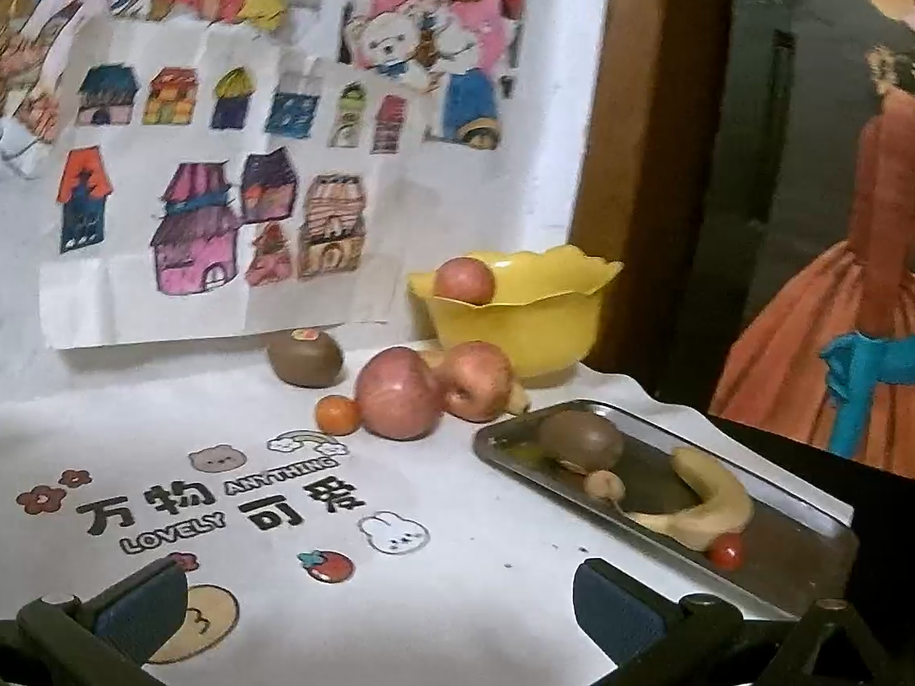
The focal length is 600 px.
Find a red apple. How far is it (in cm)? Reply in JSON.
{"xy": [477, 376], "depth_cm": 48.4}
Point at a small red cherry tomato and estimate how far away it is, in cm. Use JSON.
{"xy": [726, 552], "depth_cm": 33.0}
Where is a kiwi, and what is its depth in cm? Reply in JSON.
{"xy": [583, 440], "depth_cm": 43.2}
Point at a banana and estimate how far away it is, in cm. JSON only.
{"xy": [726, 509], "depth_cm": 35.9}
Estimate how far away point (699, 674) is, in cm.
6.8
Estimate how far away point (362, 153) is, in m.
0.54
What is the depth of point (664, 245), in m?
0.74
